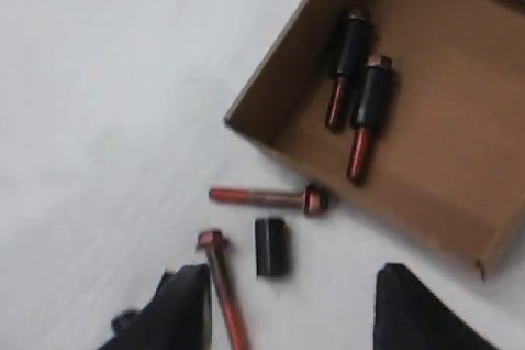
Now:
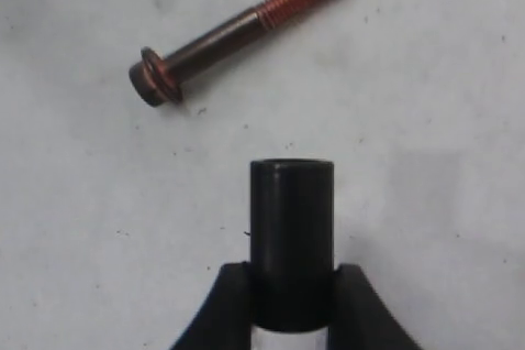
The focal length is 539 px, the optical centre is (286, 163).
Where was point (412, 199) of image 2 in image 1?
out of view
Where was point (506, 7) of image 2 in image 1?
out of view
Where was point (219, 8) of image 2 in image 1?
out of view
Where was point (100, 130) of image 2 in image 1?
out of view
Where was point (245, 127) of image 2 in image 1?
out of view
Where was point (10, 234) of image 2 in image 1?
out of view
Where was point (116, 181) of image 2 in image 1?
out of view
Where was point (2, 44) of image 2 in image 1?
out of view
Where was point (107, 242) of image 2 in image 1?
out of view
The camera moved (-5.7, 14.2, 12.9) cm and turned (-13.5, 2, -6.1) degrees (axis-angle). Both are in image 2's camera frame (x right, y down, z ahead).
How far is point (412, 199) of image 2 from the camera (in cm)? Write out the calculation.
In image 1: out of view, so can't triangulate
Depth ~ 15.9 cm
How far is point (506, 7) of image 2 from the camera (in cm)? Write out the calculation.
In image 1: out of view, so can't triangulate
Depth ~ 15.9 cm
